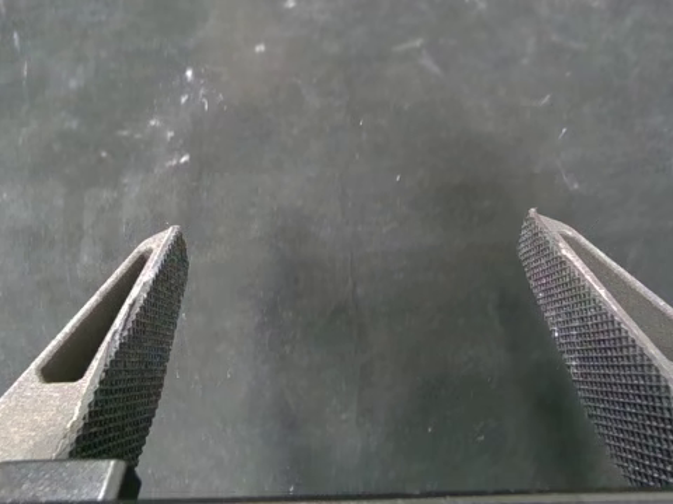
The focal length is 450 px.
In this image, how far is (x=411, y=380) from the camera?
17.9 centimetres

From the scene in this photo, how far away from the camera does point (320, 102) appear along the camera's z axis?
0.223 metres

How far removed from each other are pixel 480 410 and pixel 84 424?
5.73 inches

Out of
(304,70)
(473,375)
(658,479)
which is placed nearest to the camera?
(658,479)

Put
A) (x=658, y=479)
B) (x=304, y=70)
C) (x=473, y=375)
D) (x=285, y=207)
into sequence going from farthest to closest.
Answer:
1. (x=304, y=70)
2. (x=285, y=207)
3. (x=473, y=375)
4. (x=658, y=479)

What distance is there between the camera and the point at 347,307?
0.189 metres

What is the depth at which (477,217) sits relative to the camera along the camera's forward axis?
0.201 meters

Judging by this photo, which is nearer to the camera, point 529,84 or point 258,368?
point 258,368

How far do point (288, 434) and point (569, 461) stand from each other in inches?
4.10

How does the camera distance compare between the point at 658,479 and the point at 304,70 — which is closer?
the point at 658,479

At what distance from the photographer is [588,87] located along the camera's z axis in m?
0.222

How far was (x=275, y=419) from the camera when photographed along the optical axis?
0.175m

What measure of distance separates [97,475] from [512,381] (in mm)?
157

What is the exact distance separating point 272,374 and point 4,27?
0.252 m

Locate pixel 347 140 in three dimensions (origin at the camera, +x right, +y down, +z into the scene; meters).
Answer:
(0.005, -0.053, 0.215)

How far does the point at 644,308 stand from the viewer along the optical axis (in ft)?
0.293

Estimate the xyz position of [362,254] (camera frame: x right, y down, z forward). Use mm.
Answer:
(11, 1, 196)

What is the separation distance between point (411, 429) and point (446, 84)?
160 mm

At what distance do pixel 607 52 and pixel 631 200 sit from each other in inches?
3.21

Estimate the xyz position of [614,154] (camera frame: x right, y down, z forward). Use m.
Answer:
(0.126, -0.044, 0.210)

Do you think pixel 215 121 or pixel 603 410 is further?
pixel 215 121

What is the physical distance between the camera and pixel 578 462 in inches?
6.63

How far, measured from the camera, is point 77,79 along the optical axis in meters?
0.233
